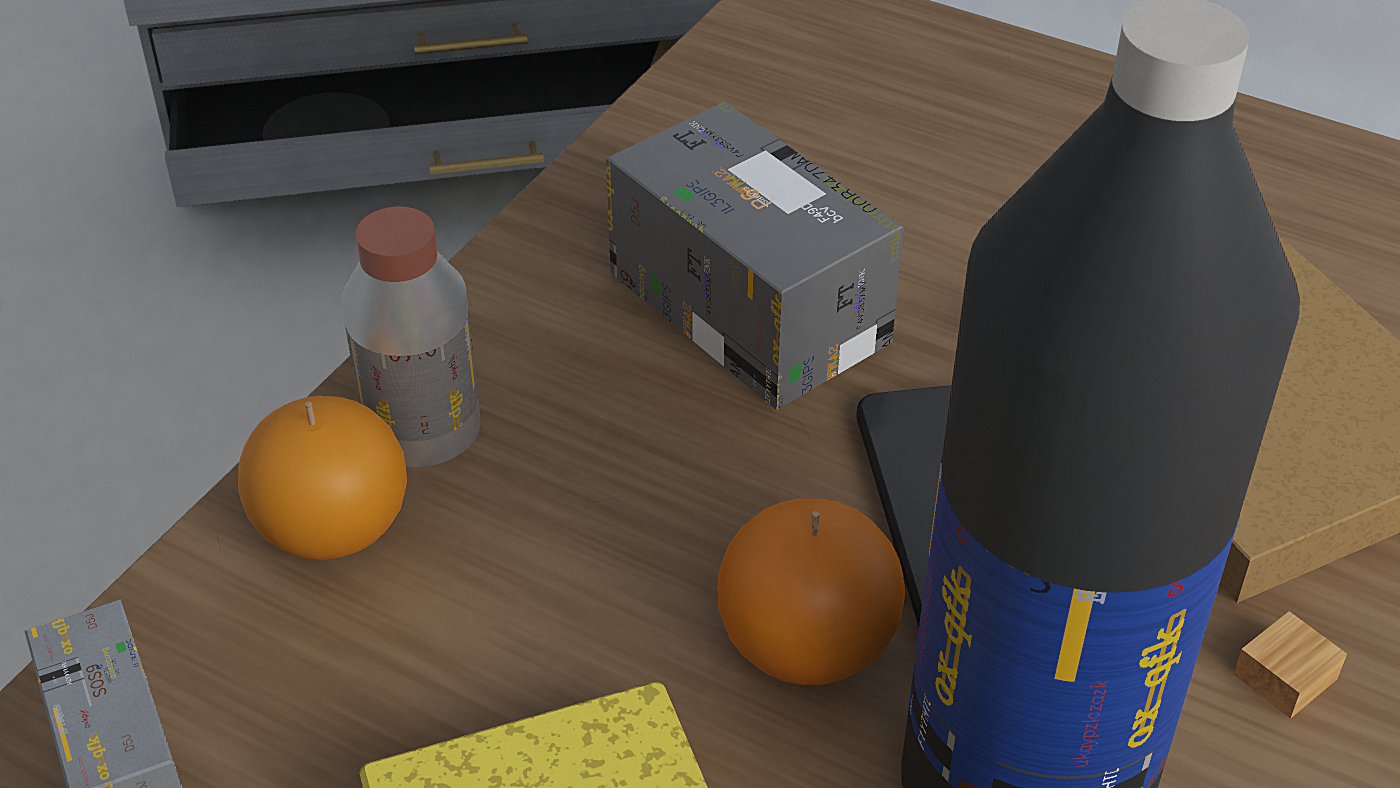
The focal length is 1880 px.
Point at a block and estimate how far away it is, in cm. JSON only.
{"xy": [1289, 664], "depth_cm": 68.3}
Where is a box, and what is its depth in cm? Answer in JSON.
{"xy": [753, 252], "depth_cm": 77.1}
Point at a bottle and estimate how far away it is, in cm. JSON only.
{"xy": [411, 337], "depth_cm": 72.6}
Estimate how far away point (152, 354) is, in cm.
217.5
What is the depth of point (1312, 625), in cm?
71.6
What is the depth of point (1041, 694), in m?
0.56
